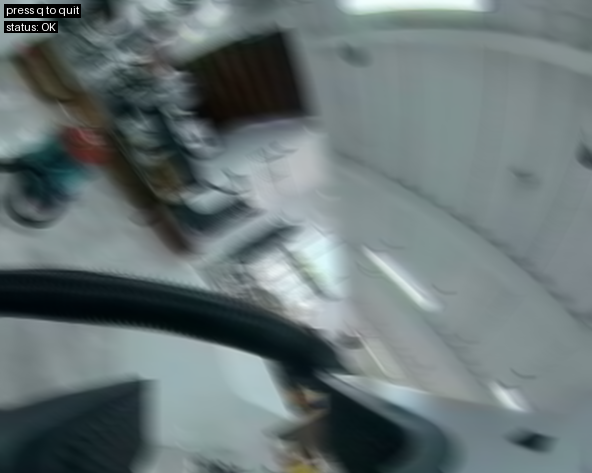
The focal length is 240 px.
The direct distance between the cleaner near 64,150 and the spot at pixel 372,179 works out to 3.18 metres.
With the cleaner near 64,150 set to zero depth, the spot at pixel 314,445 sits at 1.72 metres.
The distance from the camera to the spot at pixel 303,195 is 3.85 metres.
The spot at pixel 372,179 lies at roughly 3.20 metres from the camera.
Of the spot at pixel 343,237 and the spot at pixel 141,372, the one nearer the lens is the spot at pixel 141,372.
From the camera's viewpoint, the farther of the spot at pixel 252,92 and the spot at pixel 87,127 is the spot at pixel 252,92.
